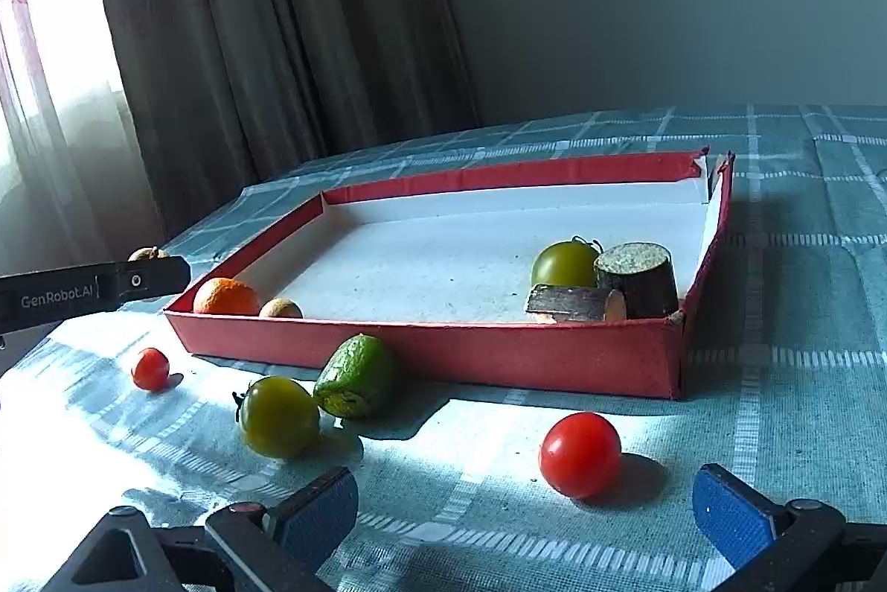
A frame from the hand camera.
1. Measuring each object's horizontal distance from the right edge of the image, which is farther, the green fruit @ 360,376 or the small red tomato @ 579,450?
The green fruit.
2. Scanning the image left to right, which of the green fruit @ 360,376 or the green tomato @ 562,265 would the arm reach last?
The green tomato.
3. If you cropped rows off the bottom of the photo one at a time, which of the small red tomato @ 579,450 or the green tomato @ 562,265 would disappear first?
The small red tomato.
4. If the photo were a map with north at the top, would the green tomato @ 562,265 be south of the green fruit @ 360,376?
No.
